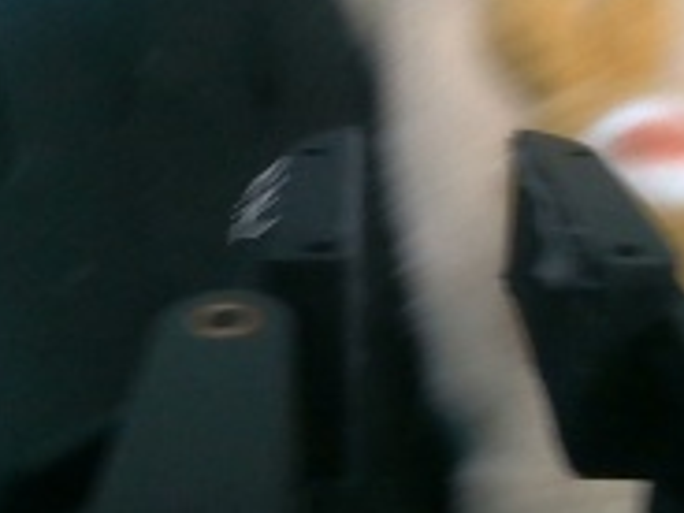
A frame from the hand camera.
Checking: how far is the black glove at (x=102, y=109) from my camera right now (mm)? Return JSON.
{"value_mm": 157}
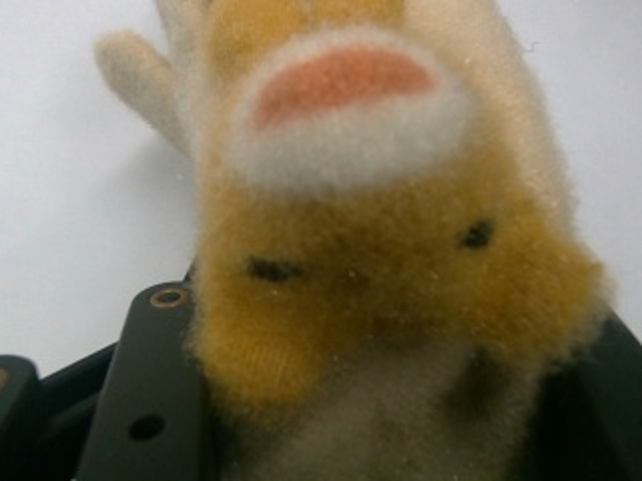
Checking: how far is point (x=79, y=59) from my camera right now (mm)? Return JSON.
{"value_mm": 168}
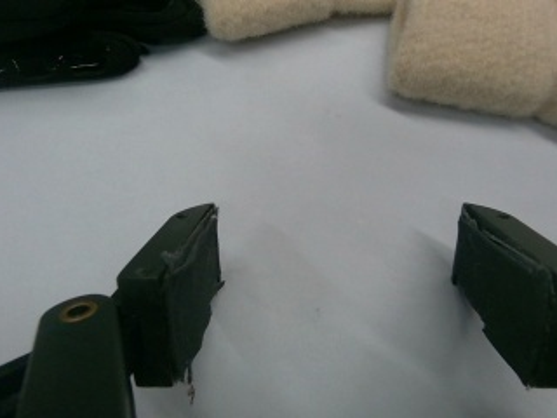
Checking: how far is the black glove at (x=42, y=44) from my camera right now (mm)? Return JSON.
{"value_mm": 154}
